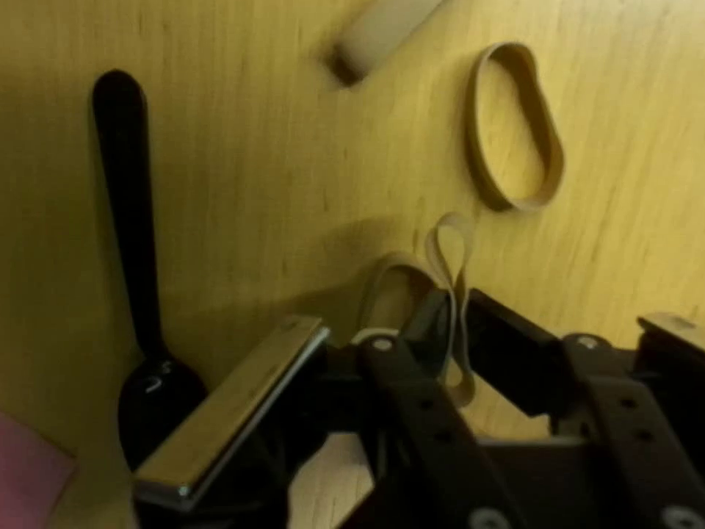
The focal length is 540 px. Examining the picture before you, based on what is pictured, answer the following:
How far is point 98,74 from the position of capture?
0.564ft

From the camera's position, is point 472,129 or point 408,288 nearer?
point 472,129

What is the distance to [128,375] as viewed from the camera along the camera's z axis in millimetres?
200

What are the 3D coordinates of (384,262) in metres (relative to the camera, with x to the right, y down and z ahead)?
(0.011, -0.001, 0.188)

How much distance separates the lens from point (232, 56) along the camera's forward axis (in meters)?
0.169

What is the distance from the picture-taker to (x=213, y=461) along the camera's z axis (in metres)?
0.088

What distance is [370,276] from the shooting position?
0.192 m

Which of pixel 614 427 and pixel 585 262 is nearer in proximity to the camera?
pixel 614 427

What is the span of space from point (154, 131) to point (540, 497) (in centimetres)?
15.5

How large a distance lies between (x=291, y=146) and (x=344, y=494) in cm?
14.6

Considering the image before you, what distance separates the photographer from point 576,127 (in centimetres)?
17.4

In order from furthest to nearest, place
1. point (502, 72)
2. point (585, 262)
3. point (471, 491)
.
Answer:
point (585, 262)
point (502, 72)
point (471, 491)

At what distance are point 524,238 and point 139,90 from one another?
0.447ft

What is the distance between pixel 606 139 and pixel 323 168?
0.093m

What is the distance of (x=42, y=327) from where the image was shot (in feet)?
0.661

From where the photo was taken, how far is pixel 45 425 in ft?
0.710

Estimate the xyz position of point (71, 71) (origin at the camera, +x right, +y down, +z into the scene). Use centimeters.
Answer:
(-8.8, -6.1, 17.2)
